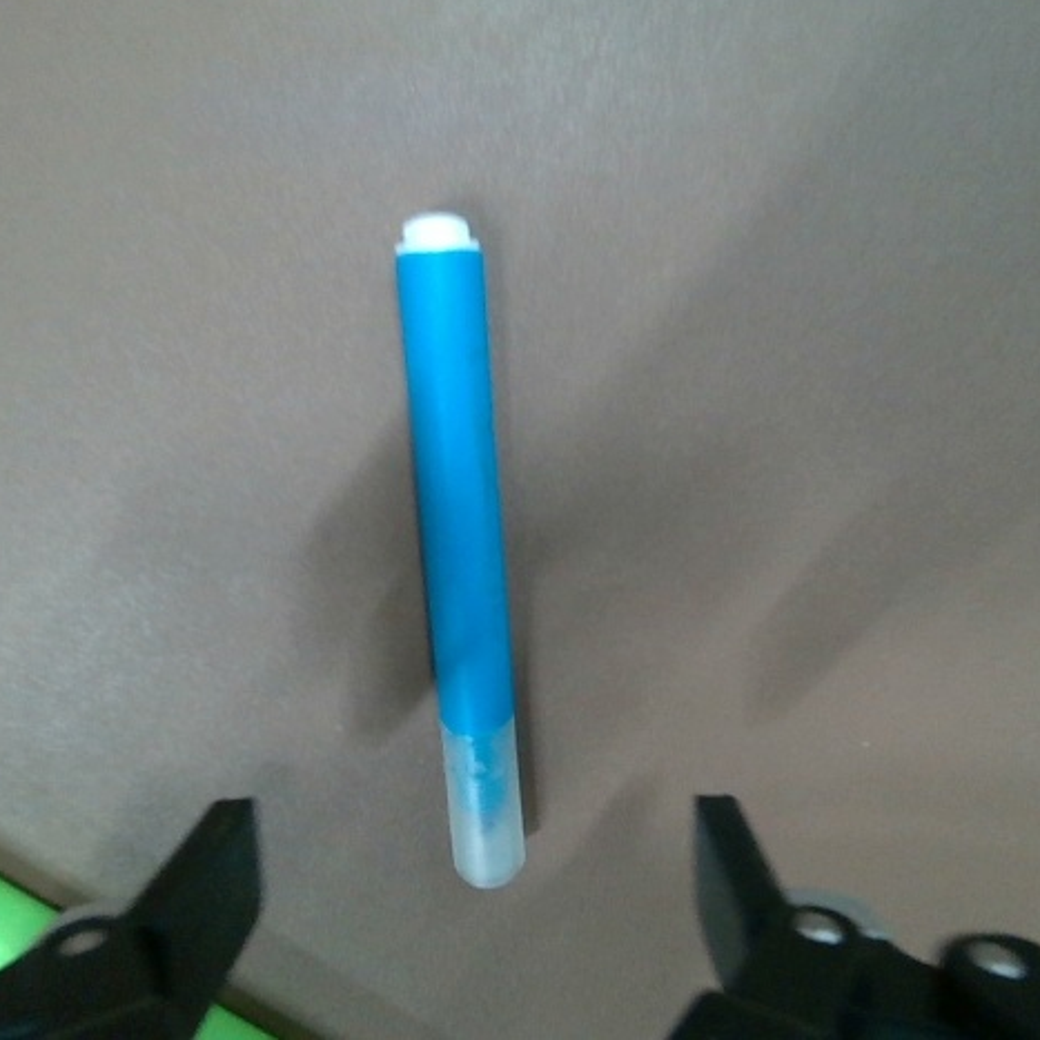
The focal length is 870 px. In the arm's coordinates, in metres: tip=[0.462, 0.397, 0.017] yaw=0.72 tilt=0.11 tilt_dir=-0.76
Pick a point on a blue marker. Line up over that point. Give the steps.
Blue marker: pixel (442, 261)
Going straight down, the gripper lands at: (478, 786)
Gap right in the image ~ -0.004 m
Gap up in the image ~ 0.103 m
Image right, in the arm's axes = (cos(yaw), sin(yaw)) = (cos(0.72), sin(0.72)) = (0.752, 0.659)
Image up, in the arm's axes = (-sin(yaw), cos(yaw)) = (-0.659, 0.752)
Move = gap right * image right + gap up * image up = -0.004 * (0.752, 0.659) + 0.103 * (-0.659, 0.752) = (-0.071, 0.075) m
Target = tip + move = (0.462, 0.397) + (-0.071, 0.075) = (0.391, 0.472) m
Length of the move = sqrt((-0.071)**2 + 0.075**2) = 0.103 m
Lined up already (within 0.02 m)? 0.103 >= 0.02, so no
